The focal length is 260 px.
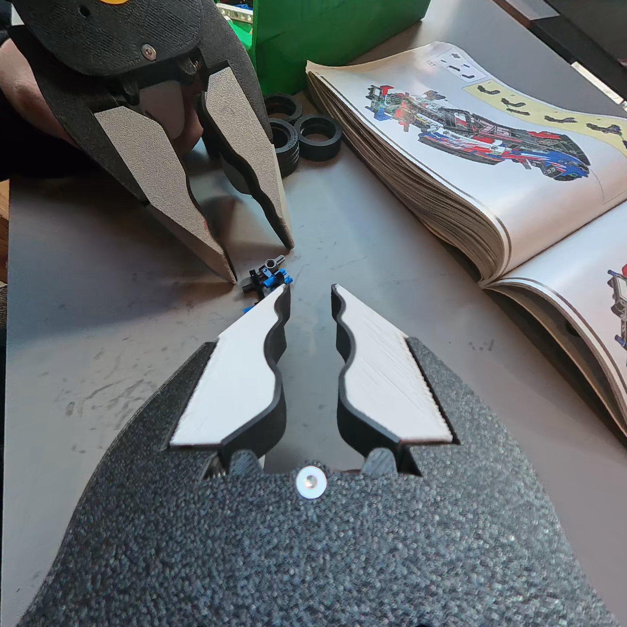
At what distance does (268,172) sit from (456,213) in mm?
127

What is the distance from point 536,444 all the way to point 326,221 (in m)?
0.20

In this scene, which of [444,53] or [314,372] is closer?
[314,372]

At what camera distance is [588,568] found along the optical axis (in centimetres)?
13.1

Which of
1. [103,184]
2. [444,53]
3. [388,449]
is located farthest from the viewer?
[444,53]

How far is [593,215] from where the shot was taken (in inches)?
7.42

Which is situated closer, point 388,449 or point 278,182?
point 388,449

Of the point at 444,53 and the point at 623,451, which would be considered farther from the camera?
the point at 444,53

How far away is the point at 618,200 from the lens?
195 millimetres

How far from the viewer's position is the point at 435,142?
20.7 centimetres

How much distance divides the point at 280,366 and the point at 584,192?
0.783 ft

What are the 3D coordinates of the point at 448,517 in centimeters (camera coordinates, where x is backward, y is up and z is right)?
(-4.7, -3.6, 2.4)

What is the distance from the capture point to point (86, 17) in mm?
111

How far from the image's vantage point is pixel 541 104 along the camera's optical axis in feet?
0.83

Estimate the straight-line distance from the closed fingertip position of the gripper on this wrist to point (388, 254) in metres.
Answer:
0.08

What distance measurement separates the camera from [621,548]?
135 mm

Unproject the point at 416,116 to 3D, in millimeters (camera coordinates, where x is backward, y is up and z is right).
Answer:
(-226, 169, 88)

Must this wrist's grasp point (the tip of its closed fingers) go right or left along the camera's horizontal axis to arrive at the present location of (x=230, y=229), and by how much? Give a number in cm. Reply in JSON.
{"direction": "left", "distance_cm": 6.2}

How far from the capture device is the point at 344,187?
220mm

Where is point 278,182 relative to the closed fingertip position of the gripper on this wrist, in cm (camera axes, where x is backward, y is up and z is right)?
(-1.5, 6.9, -2.2)

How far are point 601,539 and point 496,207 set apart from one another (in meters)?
0.19

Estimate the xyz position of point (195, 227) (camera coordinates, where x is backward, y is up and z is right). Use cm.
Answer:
(-14.9, 4.9, -6.7)

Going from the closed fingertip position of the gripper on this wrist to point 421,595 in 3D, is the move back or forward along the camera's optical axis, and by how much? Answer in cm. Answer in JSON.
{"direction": "back", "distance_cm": 11.4}

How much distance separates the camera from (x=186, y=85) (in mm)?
142

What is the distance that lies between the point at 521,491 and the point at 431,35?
0.47 m

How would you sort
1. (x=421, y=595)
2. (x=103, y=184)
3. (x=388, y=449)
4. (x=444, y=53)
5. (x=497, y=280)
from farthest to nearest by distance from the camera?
(x=444, y=53) → (x=103, y=184) → (x=497, y=280) → (x=388, y=449) → (x=421, y=595)

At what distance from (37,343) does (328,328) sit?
0.582 ft
